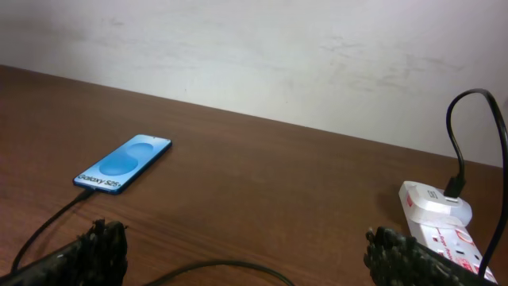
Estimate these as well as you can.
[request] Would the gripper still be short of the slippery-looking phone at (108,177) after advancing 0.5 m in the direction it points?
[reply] No
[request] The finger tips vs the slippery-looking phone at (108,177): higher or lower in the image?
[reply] Lower
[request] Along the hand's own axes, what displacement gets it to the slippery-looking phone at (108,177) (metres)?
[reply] 0.210 m left, 0.131 m down, 0.244 m forward
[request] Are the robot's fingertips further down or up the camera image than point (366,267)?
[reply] Up
